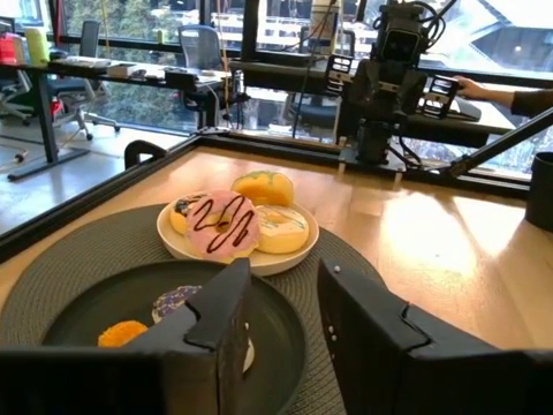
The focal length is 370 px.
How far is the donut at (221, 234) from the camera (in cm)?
39.6
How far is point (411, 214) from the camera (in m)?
0.57
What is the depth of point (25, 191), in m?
2.21
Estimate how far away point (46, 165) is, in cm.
256.3
